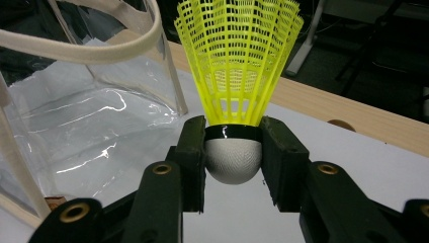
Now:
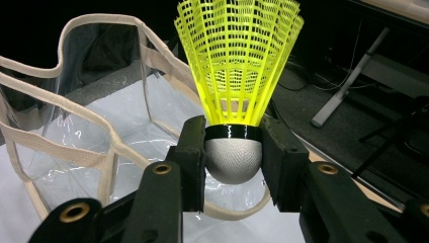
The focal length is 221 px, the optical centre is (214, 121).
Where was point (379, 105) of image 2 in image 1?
[349, 42]
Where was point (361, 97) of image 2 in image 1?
[330, 39]
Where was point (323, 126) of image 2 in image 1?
[298, 74]
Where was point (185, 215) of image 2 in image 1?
[144, 152]
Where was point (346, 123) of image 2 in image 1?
[320, 66]
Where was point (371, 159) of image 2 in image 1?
[346, 88]
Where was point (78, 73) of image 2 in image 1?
out of view
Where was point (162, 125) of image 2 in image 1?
[109, 79]
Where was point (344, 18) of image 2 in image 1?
out of view
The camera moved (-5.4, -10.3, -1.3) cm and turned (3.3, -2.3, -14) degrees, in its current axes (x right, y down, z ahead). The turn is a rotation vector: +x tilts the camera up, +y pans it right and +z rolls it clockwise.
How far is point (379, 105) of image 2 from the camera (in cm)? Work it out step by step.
Match in image 1: (349, 42)
Lens distortion: small
With the camera's turn undone = (349, 42) rotated by (-3.3, 2.3, 14) degrees = (373, 90)
Parallax in y = 90 - 105 = -15 px
Pixels from centre = 90 - 121 = -31 px
Depth = (focal length * move down - pixels from centre * move ahead) / parallax = (221 * (-10.3) - (-31) * (-1.3)) / (-15) = (-2276.3 - 40.3) / (-15) = -2316.6 / (-15) = 154.4 cm
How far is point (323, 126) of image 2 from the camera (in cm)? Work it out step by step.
Match in image 1: (298, 74)
Lens distortion: small
With the camera's turn undone = (298, 74) rotated by (-3.3, 2.3, 14) degrees = (315, 109)
Parallax in y = 109 - 126 = -17 px
Pixels from centre = 109 - 121 = -12 px
Depth = (focal length * move down - pixels from centre * move ahead) / parallax = (221 * (-10.3) - (-12) * (-1.3)) / (-17) = (-2276.3 - 15.6) / (-17) = -2291.9 / (-17) = 134.8 cm
